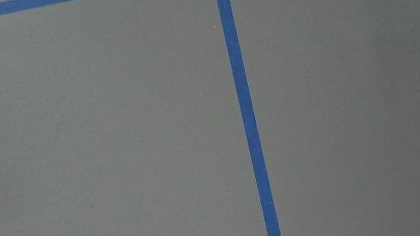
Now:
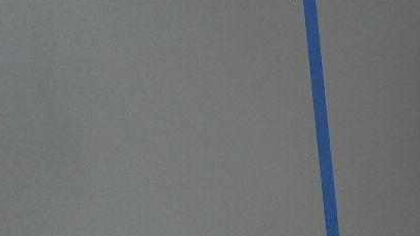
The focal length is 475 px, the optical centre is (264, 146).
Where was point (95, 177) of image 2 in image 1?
[27, 223]
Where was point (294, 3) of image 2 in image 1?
[213, 25]
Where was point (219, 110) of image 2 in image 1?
[149, 140]
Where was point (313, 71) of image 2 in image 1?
[240, 91]
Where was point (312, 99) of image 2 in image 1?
[242, 118]
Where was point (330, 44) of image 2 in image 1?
[253, 62]
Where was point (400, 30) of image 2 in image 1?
[319, 42]
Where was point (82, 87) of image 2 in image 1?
[3, 132]
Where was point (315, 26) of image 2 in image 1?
[236, 46]
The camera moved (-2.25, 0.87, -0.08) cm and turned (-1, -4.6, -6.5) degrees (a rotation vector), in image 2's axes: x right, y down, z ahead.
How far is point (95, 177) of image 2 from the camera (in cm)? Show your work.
In image 1: (27, 223)
Lens distortion: small
Corrected for the turn = (27, 223) rotated by (1, 4.6, 6.5) degrees = (67, 188)
Disparity in x = 67 − 95 = -28 px
Pixels from centre = 67 − 264 = -197 px
Depth = (focal length × move right − pixels from centre × move ahead) ÷ disparity = (475 × (-2.25) − (-197) × (-0.08)) ÷ (-28) = (-1068.75 − 15.76) ÷ (-28) = -1084.51 ÷ (-28) = 38.7 cm
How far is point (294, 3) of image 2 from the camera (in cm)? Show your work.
In image 1: (213, 25)
Lens distortion: small
Corrected for the turn = (213, 25) rotated by (1, 4.6, 6.5) degrees = (266, 14)
Disparity in x = 266 − 294 = -28 px
Pixels from centre = 266 − 264 = 2 px
Depth = (focal length × move right − pixels from centre × move ahead) ÷ disparity = (475 × (-2.25) − 2 × (-0.08)) ÷ (-28) = (-1068.75 − (-0.16)) ÷ (-28) = -1068.59 ÷ (-28) = 38.2 cm
